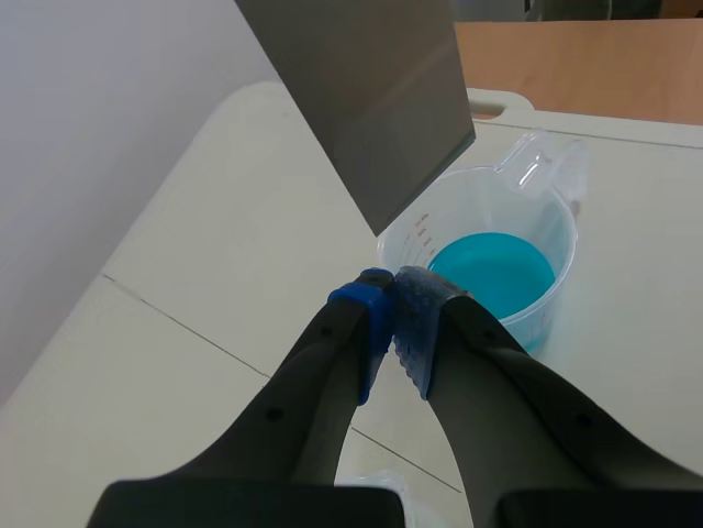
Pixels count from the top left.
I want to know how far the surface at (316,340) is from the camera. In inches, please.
Approximately 3.6in.
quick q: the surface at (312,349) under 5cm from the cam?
No.
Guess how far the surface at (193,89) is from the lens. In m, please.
Approximately 0.624m.
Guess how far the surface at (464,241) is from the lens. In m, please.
Approximately 0.277m.
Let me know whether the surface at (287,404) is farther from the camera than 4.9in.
No.
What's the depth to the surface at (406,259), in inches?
Approximately 9.9in.
